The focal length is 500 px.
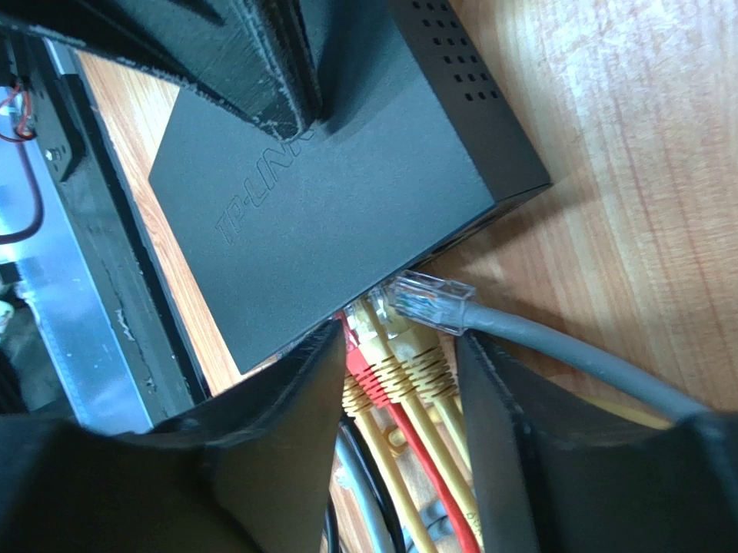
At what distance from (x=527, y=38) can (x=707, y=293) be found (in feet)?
0.224

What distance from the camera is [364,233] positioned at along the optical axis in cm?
12.9

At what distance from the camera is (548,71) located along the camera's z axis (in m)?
0.108

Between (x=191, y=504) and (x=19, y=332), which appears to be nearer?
(x=191, y=504)

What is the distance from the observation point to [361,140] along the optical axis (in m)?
0.120

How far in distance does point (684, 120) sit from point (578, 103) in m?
0.022

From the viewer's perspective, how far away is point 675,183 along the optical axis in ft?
0.314

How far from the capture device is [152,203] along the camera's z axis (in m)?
0.311

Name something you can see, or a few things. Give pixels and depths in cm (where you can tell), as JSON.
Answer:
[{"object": "red plug", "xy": [354, 353]}, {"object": "switch", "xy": [315, 219], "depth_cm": 14.3}, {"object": "yellow plugs", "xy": [415, 352], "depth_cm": 14.8}]

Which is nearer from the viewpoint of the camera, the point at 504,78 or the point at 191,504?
the point at 191,504

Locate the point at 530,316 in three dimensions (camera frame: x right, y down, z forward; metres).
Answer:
(0.044, 0.011, 0.132)

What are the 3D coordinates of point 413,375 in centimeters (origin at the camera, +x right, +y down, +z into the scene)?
(1.4, 3.0, 15.1)

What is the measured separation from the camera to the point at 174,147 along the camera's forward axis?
0.653 ft

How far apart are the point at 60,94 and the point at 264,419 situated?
376 millimetres

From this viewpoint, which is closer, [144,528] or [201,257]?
[144,528]

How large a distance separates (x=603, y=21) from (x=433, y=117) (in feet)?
0.129

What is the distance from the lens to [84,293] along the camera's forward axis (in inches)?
19.49

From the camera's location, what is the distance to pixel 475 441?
10.8cm
